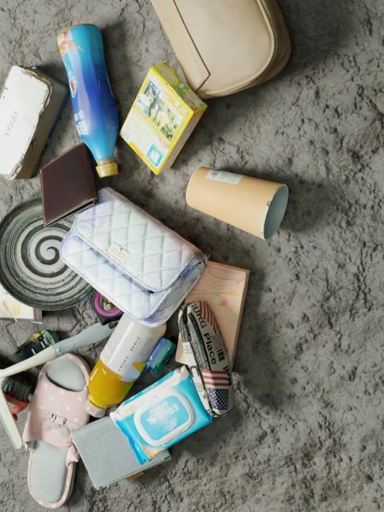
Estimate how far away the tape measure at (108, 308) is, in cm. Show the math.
Edge pixels: (91, 297), (118, 319)
Physical span ≈ 5.3 cm
Span in the image = √((118 − 91)² + (319 − 297)²) = 35 px
Focal length ≈ 670 px
Depth = focal length × physical span / span in the image = 670 × 5.3 / 35 = 101.5 cm
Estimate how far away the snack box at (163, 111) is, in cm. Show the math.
Edge pixels: (183, 80), (137, 155)
Physical span ≈ 12.1 cm
Span in the image = √((183 − 137)² + (155 − 80)²) = 88 px
Depth = focal length × physical span / span in the image = 670 × 12.1 / 88 = 92.1 cm
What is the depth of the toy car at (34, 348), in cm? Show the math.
Edge pixels: (13, 357), (57, 332)
Physical span ≈ 8.4 cm
Span in the image = √((57 − 13)² + (357 − 332)²) = 51 px
Depth = focal length × physical span / span in the image = 670 × 8.4 / 51 = 110.4 cm
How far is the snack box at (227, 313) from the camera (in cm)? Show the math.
Edge pixels: (209, 260), (190, 363)
Physical span ≈ 15.2 cm
Span in the image = √((209 − 190)² + (363 − 260)²) = 105 px
Depth = focal length × physical span / span in the image = 670 × 15.2 / 105 = 97.0 cm
